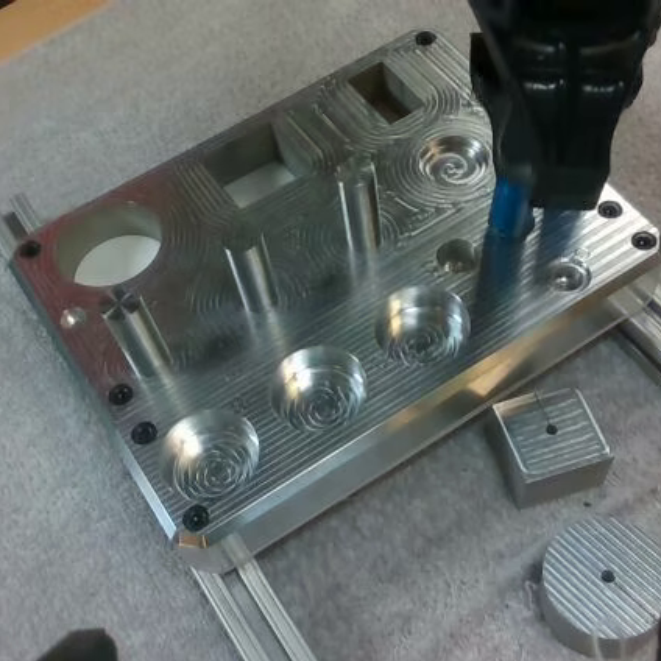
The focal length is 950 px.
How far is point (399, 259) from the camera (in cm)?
41.9
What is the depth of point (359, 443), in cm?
38.0
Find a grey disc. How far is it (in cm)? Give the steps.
Location: (605, 572)
Endpoints: (600, 653), (612, 518)
Apparent size = sqrt((612 - 600)^2 + (653 - 518)^2) = 136 px
True size: about 5.3 cm
Depth = focal length * true size / apparent size = 950 * 5.3 / 136 = 37.0 cm
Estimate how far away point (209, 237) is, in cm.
43.5
